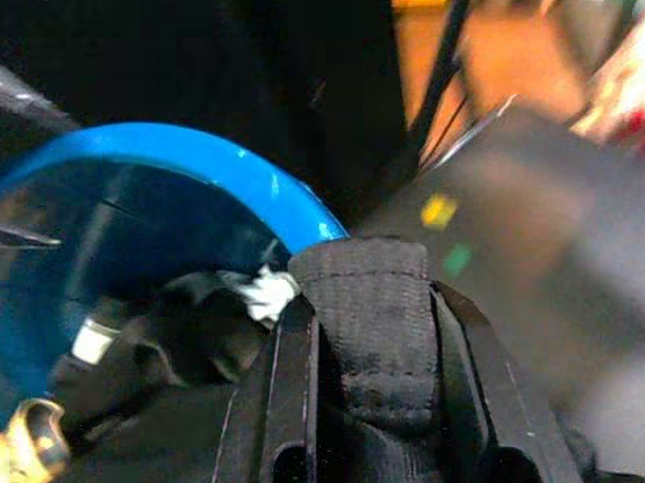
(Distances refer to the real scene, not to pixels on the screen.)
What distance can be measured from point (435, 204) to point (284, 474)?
43.6 centimetres

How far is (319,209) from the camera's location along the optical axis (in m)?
0.146

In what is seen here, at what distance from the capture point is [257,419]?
0.230 ft

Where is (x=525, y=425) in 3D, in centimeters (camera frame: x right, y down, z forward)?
(2.9, 2.6, 6.7)

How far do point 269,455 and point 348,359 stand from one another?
0.025 m

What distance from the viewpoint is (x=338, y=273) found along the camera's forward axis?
89mm

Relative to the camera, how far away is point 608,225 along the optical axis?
16.63 inches

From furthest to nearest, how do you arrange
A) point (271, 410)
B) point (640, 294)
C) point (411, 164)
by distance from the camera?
point (411, 164) > point (640, 294) > point (271, 410)

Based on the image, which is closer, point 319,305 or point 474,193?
point 319,305

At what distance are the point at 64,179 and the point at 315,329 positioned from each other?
0.205 meters

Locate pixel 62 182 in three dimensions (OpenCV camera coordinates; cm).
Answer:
(-13.2, -3.0, 23.8)

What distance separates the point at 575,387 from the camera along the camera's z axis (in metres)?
0.367

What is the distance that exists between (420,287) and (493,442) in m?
0.031

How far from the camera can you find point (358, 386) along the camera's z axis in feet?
0.276

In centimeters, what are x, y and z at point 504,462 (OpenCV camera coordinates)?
(2.6, 3.1, 6.6)

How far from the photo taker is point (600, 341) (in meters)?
0.378

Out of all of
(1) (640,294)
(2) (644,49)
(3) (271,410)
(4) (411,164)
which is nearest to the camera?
(3) (271,410)

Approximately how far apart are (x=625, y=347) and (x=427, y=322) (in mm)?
366

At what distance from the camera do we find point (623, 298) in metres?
0.389

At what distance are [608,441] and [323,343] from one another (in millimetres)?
355

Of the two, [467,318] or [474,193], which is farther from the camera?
[474,193]

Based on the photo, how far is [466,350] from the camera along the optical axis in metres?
0.080

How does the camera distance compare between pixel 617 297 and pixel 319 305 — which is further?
pixel 617 297
